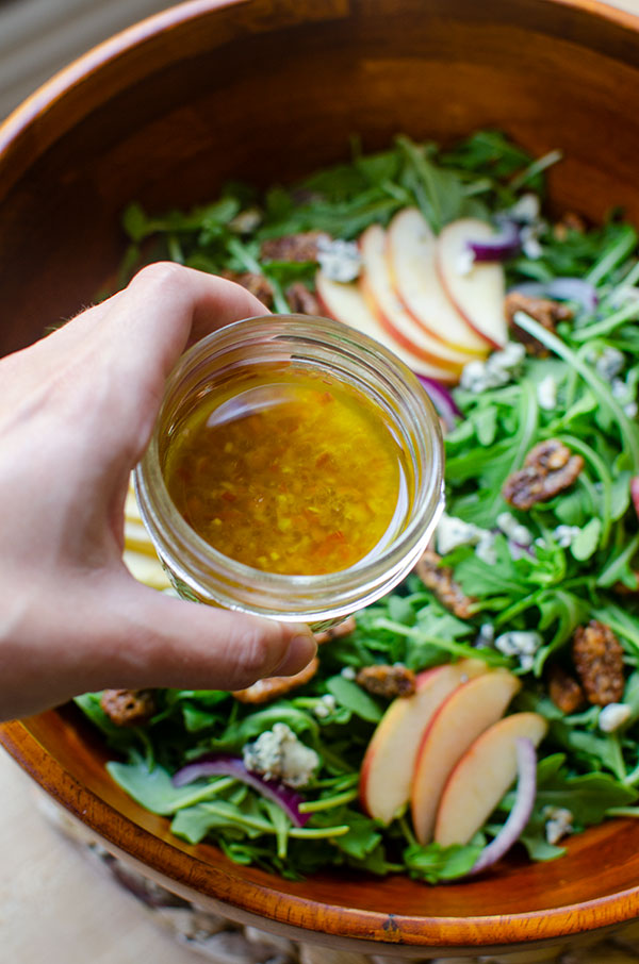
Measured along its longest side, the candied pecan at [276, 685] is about 0.027 m.
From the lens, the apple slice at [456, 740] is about 0.407 m away.
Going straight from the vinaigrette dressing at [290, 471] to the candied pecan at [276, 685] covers 0.086 m.
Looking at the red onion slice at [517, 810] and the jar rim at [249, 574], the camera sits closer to the jar rim.
